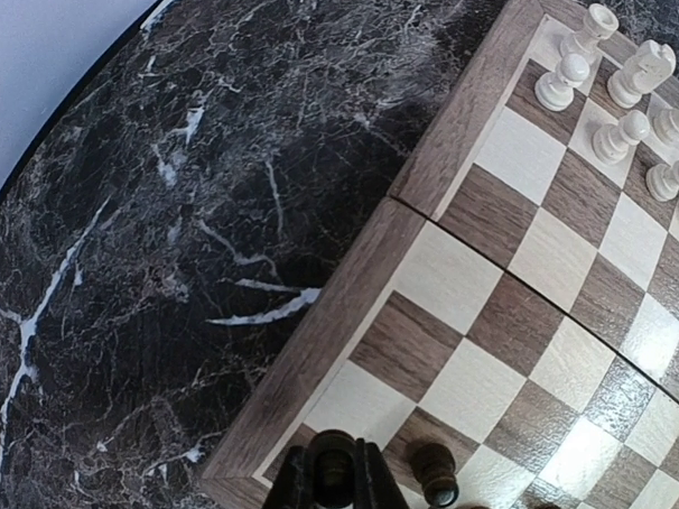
Given pixel column 473, row 324 and pixel column 276, row 176, the farther one from the lens is pixel column 276, row 176.
Given pixel column 282, row 257 and pixel column 415, row 357, the farther one from the lens is pixel column 282, row 257.
Given pixel column 151, row 202 and pixel column 593, row 484, the farther one from the lens is pixel column 151, row 202.
The photo places pixel column 233, row 309 at a depth of 16.6 cm.
The real-world distance between pixel column 282, row 257 and pixel column 593, row 484 is approximately 17.1 cm.
The distance of pixel column 415, row 357 from pixel column 233, row 309 is about 8.2 cm.
